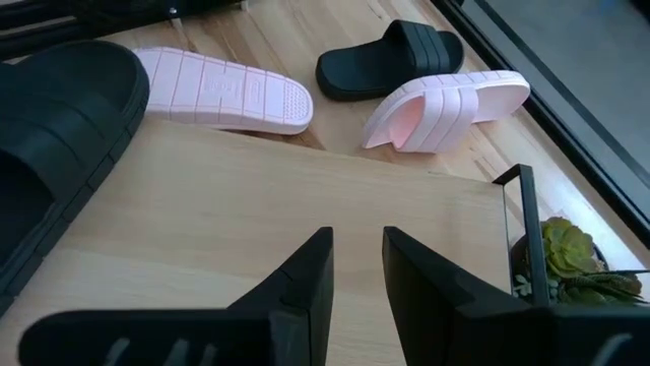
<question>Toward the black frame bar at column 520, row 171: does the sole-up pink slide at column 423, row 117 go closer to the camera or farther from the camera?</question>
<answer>closer</answer>
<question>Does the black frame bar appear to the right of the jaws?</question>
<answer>yes</answer>
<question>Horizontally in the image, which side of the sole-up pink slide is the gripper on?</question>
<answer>left</answer>
